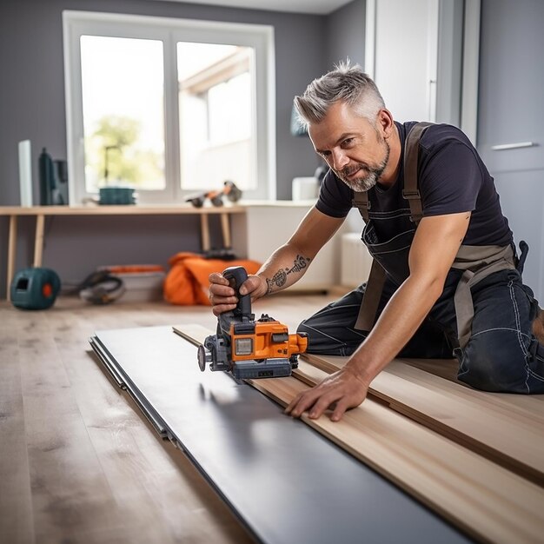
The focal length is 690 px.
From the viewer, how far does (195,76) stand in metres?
5.96

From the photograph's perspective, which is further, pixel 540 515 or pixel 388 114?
pixel 388 114

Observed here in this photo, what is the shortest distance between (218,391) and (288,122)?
4.26 m

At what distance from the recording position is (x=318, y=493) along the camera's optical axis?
55.7 inches

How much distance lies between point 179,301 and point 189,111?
1.90 m

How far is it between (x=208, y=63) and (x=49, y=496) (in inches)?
199

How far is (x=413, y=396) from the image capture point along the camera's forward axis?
2004 mm

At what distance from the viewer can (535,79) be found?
366cm

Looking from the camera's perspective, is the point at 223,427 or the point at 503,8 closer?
the point at 223,427

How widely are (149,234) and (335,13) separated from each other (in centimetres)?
251

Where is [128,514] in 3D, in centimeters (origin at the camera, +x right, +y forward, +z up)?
(-30, 144, -51)

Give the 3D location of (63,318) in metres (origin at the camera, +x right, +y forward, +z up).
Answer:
(-1.33, 4.37, -0.30)

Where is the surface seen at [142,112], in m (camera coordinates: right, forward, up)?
(-1.10, 5.81, 1.35)

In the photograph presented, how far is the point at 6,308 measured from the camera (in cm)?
490

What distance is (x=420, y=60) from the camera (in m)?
4.29

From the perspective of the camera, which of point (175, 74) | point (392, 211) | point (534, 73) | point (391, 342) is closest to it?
point (391, 342)

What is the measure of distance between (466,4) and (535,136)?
1.02 metres

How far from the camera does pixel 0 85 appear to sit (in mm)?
5270

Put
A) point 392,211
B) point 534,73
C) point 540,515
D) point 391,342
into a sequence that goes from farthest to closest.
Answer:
point 534,73
point 392,211
point 391,342
point 540,515

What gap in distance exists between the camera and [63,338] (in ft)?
11.9

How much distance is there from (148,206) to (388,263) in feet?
10.4

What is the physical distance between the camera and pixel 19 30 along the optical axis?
17.3ft

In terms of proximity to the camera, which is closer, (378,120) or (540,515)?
(540,515)
